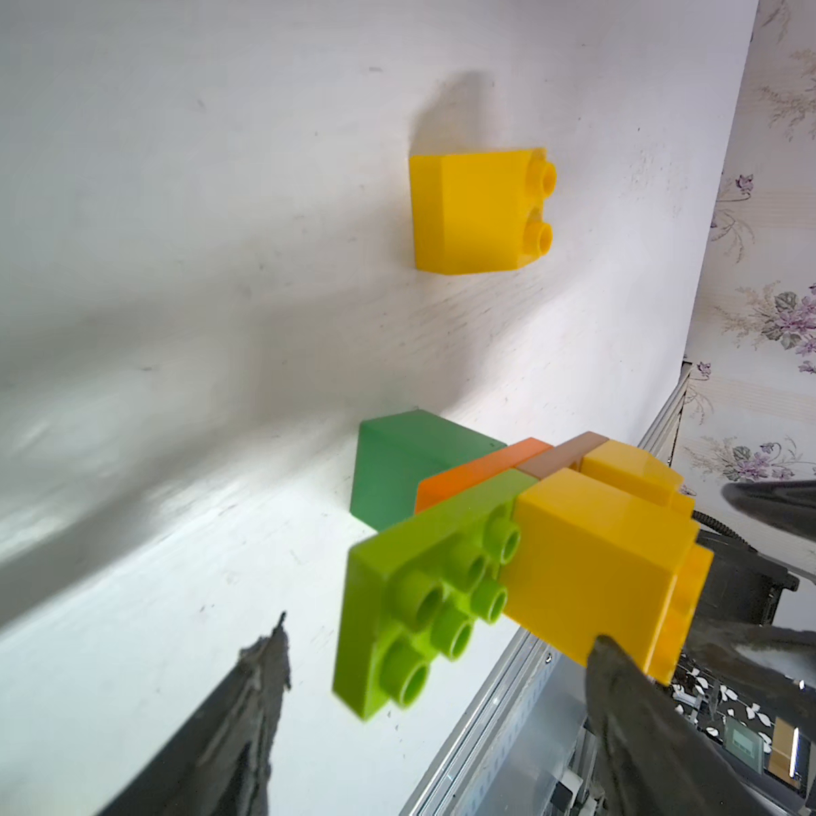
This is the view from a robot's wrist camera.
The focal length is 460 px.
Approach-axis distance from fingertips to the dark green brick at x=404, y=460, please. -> Only counting the approach direction, the dark green brick at x=404, y=460 is forward of the fingertip plane by 5.7 centimeters.
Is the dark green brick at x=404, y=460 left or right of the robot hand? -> To center on the dark green brick at x=404, y=460, the arm must translate left.
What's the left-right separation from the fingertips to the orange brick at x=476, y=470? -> Relative to the jaws, the side-to-side position of the orange brick at x=476, y=470 is 1.1 centimeters right.
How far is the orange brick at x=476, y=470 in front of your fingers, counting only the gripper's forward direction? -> Along the tool axis, the orange brick at x=476, y=470 sits beyond the tool tip by 4.6 centimeters.
